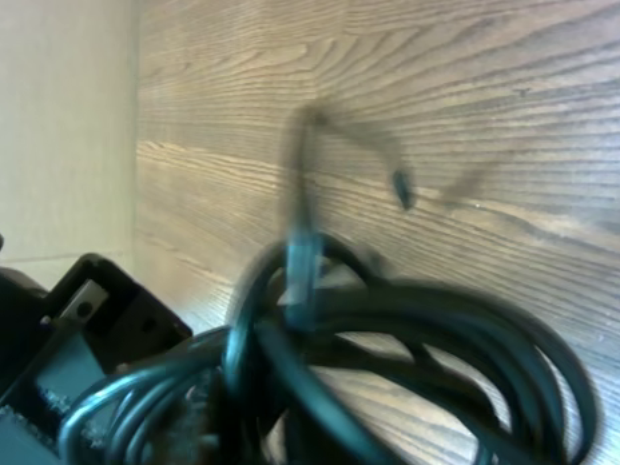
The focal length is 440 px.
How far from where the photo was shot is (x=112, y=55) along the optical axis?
0.731 meters

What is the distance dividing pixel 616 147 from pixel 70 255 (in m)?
0.798

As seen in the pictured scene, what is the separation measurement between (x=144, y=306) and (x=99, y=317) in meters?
0.019

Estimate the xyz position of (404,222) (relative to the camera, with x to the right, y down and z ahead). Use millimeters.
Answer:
(74, -8, 356)

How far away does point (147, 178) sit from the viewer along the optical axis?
75.2cm

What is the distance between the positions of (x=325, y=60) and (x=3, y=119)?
562mm

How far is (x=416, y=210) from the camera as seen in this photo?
13.68 inches

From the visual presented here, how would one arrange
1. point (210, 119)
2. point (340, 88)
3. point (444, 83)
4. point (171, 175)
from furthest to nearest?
1. point (171, 175)
2. point (210, 119)
3. point (340, 88)
4. point (444, 83)

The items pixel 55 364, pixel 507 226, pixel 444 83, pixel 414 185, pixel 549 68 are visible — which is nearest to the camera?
pixel 55 364

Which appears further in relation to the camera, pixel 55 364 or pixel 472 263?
pixel 472 263

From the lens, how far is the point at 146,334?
0.569ft

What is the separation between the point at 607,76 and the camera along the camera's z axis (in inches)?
9.88

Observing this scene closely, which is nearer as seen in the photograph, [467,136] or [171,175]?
[467,136]

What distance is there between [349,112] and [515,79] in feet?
0.465

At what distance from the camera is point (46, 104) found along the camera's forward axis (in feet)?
2.238

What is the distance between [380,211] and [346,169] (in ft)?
0.177

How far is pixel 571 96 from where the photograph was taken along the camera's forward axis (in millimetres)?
264

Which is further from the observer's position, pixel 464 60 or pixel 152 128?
pixel 152 128

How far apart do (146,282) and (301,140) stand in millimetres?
499

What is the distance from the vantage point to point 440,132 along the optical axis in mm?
327

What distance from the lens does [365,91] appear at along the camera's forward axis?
0.375m

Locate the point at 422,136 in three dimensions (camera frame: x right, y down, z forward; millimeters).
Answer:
(85, -73, 338)

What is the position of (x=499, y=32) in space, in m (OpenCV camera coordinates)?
(0.122, -0.130, 0.291)
